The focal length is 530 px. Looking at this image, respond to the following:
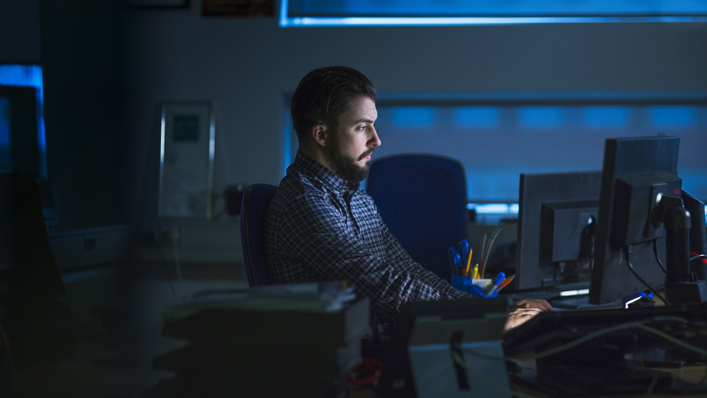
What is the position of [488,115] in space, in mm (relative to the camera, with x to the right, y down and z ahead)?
(729, -451, 2891)

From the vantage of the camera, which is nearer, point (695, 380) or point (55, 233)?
point (695, 380)

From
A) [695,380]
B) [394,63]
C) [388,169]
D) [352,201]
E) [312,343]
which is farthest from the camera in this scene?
[394,63]

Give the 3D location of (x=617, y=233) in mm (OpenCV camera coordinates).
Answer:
(508, 67, 1028)

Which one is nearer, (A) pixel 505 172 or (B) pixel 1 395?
(B) pixel 1 395

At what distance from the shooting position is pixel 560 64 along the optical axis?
106 inches

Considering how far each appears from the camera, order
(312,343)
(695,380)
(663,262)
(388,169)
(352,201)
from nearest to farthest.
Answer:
(312,343)
(695,380)
(663,262)
(352,201)
(388,169)

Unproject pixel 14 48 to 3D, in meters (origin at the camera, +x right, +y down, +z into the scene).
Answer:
(-1.79, -0.79, 2.83)

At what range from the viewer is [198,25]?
9.23 feet

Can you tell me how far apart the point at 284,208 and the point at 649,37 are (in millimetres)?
2320

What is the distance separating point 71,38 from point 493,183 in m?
2.41

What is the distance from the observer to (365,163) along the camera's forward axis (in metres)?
1.46

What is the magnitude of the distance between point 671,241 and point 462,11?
1980 mm

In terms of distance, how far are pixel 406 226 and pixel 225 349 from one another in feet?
4.53

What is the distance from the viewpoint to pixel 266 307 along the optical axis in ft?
2.16

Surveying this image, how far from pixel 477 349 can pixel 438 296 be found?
47cm

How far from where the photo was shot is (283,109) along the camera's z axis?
2.85 metres

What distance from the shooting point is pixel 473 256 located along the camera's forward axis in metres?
2.38

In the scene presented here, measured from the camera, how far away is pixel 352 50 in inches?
108

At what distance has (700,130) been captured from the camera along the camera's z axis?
9.35 ft

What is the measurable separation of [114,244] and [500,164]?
2.03m

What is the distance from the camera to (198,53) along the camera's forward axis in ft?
9.26

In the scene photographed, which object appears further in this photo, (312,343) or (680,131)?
(680,131)
